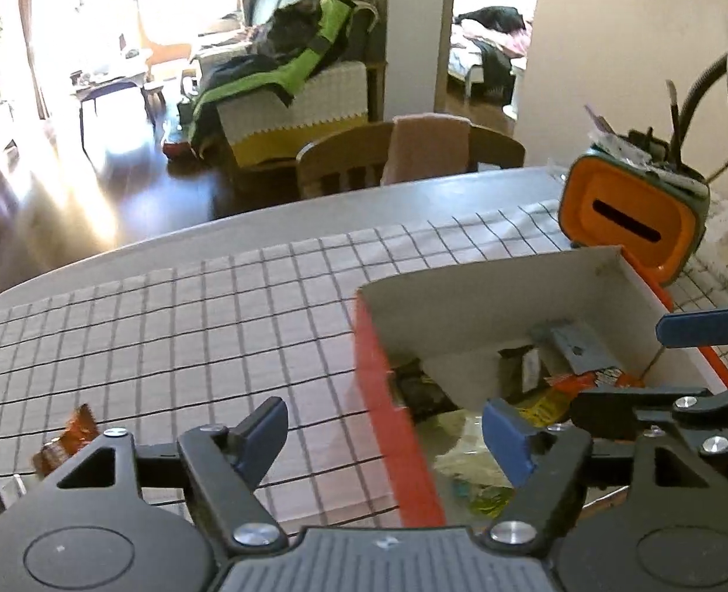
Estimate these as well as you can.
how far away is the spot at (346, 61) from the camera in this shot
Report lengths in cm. about 182 cm
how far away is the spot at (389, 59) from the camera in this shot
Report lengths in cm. about 193 cm
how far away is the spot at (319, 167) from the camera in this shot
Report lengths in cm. about 78 cm
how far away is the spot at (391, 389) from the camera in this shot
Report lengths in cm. about 29 cm
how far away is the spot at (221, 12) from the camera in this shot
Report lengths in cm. about 362 cm
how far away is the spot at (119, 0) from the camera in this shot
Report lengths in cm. about 302 cm
